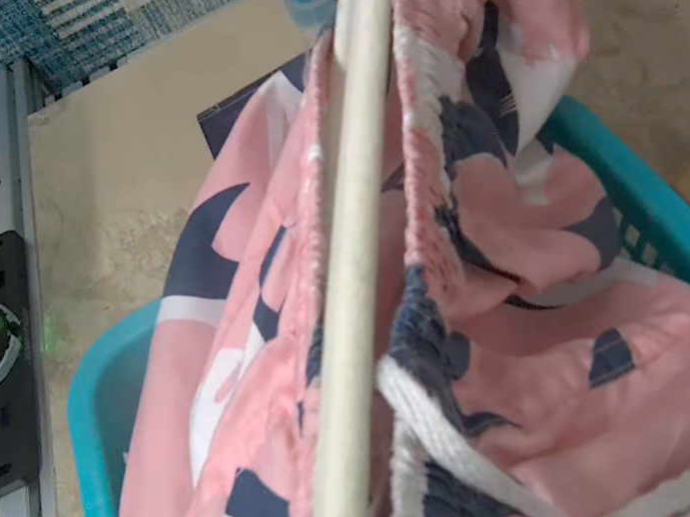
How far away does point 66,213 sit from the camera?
1.752ft

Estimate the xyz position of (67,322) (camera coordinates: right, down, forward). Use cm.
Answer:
(-19.8, 4.3, 47.4)

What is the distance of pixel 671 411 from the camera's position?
165 mm

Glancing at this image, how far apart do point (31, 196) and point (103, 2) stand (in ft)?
0.696

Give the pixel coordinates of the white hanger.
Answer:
(355,261)

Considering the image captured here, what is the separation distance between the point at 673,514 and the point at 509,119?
4.98 inches

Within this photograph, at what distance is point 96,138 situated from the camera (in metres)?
0.574

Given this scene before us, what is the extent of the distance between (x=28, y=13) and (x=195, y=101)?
0.724 ft

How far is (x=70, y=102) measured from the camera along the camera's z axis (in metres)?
0.610

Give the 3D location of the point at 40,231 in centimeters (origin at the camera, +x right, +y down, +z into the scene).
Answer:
(-24.3, -2.0, 53.1)

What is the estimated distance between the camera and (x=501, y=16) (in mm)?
245

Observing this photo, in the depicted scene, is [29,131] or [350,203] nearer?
[350,203]

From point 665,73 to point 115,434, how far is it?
384mm

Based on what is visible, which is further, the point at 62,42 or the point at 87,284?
the point at 62,42

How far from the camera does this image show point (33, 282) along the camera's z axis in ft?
1.651

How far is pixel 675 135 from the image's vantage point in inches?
16.15

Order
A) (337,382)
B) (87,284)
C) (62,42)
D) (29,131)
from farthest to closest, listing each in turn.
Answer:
(62,42)
(29,131)
(87,284)
(337,382)

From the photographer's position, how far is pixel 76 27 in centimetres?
66.7
